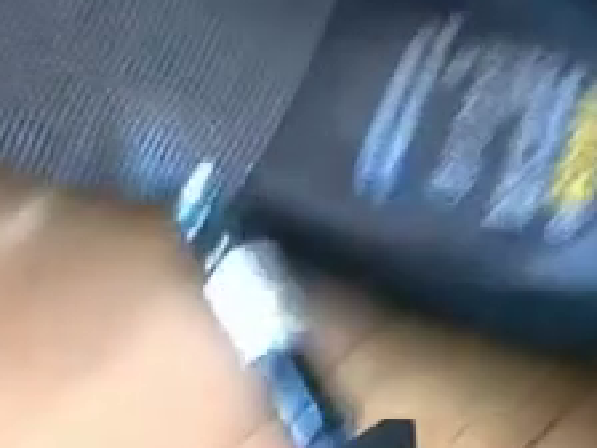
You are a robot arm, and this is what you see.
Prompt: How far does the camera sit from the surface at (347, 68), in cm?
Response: 16.0 cm

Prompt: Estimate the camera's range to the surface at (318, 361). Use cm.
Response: 13.8 cm

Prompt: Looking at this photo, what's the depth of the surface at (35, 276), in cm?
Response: 15.2 cm

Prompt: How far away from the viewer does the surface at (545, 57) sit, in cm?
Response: 15.5 cm

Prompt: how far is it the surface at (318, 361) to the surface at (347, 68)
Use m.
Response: 0.054 m

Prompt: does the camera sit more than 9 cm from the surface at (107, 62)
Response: yes

